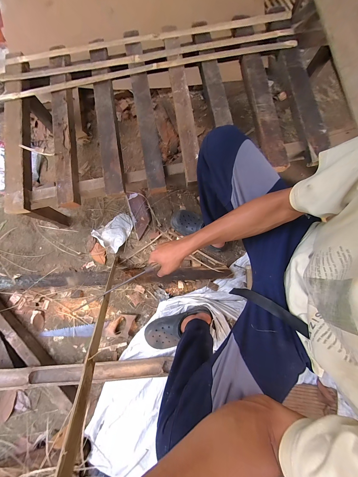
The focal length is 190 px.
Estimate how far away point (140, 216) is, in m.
0.89
